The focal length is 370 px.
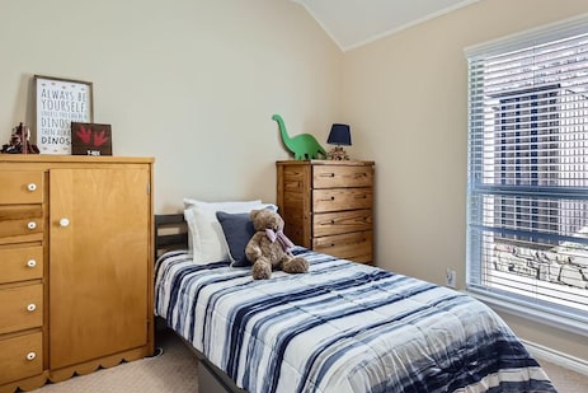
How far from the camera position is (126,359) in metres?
2.51

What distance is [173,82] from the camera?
3.00 meters

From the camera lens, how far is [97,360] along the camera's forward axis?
94.8 inches

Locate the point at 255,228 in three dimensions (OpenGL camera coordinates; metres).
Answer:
(-0.26, -0.21, -2.61)

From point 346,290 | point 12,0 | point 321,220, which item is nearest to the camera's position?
point 346,290

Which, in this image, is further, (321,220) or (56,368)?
(321,220)

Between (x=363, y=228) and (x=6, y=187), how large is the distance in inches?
110

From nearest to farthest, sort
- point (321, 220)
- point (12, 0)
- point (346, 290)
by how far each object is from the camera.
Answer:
point (346, 290) → point (12, 0) → point (321, 220)

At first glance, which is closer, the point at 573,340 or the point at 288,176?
the point at 573,340

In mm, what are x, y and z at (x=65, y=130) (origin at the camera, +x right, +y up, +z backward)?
(-1567, 460, -2561)

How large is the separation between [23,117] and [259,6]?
2.17 meters

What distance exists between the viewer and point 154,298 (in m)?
2.63

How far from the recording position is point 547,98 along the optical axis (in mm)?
2427

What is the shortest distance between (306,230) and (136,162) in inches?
59.5

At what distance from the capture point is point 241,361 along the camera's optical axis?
1.67 m

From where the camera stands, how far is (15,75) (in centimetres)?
242

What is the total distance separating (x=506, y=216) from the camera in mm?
2737

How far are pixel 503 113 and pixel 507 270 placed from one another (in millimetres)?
1168

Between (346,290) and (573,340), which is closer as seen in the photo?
(346,290)

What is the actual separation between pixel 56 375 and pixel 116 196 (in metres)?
1.08

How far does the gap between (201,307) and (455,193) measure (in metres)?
2.15

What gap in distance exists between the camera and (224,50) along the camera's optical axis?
3237mm

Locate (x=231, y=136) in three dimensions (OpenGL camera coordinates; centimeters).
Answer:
(-56, 55, -332)
